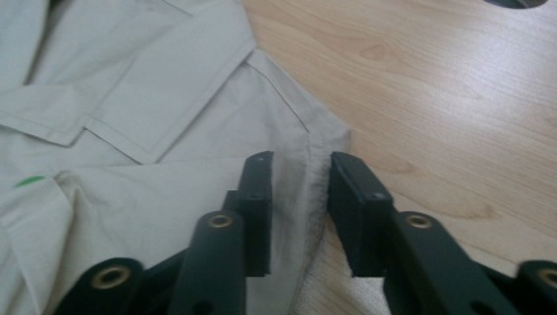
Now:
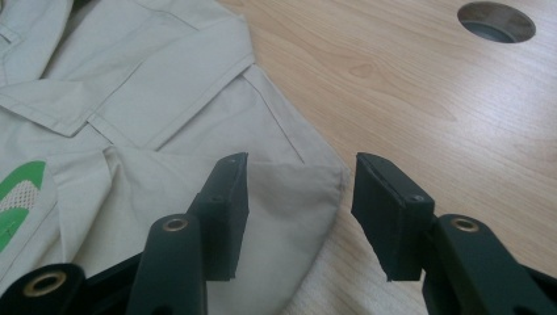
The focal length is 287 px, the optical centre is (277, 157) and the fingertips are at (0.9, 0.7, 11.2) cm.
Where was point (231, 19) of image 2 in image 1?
[226, 1]
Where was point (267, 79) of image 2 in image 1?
[273, 62]
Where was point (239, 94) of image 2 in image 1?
[246, 82]
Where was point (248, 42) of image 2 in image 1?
[248, 25]
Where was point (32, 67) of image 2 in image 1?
[14, 72]
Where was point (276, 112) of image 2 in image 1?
[288, 97]
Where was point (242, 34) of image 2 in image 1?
[239, 17]
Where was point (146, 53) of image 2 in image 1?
[138, 45]
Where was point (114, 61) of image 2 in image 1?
[104, 56]
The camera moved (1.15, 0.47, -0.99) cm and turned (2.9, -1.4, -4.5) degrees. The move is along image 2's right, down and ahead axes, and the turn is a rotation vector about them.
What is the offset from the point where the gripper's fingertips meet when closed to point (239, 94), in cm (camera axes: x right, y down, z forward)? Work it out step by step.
Same point in image 1: (246, 82)
Lens distortion: small
Without the rotation = (246, 82) rotated by (-2.9, 1.4, 4.5) degrees = (259, 96)
Shift in x = 259 - 239 = 20 px
Pixels from centre = 259 - 277 = -18 px
Depth = (focal length * move right - pixels from centre * move ahead) / shift = (287 * 1.15 - (-18) * (-0.99)) / 20 = (330.05 - 17.82) / 20 = 312.23 / 20 = 15.6 cm
Right of the camera = (x - centre x) * depth / focal length = (239 - 277) * 15.6 / 287 = -2.1 cm
Down from the camera = (y - centre y) * depth / focal length = (94 - 157) * 15.6 / 287 = -3.4 cm
From the fingertips = (right, down, depth) - fingertips = (-2.1, -3.4, 15.6) - (0.9, 0.7, 11.2) = (-3.0, -4.1, 4.4) cm
Between the fingers? no
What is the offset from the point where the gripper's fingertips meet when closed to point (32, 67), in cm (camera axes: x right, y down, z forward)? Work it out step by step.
Same point in image 1: (14, 72)
Lens distortion: small
Without the rotation = (14, 72) rotated by (-2.9, 1.4, 4.5) degrees = (37, 70)
Shift in x = 37 - 32 = 5 px, too small to triangulate
Depth by eye ~ 16.0 cm
Right of the camera ~ -13.9 cm
Down from the camera ~ -5.1 cm
From the fingertips = (right, down, depth) - fingertips = (-13.9, -5.1, 16.0) - (0.9, 0.7, 11.2) = (-14.8, -5.8, 4.8) cm
Between the fingers? no
